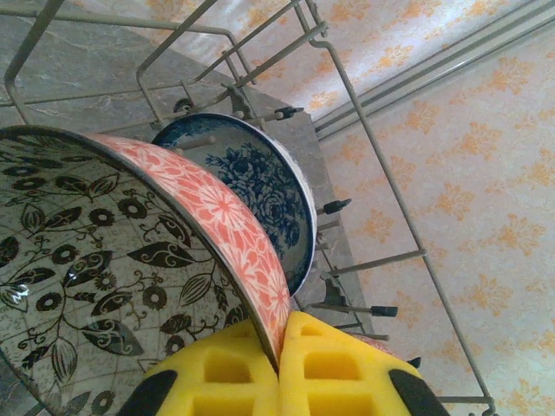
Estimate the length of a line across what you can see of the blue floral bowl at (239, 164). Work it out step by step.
Real size ~ 9.4 cm
Opposite edges: (191, 115), (313, 249)
Size in the image = sqrt((313 - 191)**2 + (249 - 115)**2) = 181 px
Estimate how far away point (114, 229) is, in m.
0.133
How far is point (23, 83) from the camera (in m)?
0.228
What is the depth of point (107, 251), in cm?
13.7
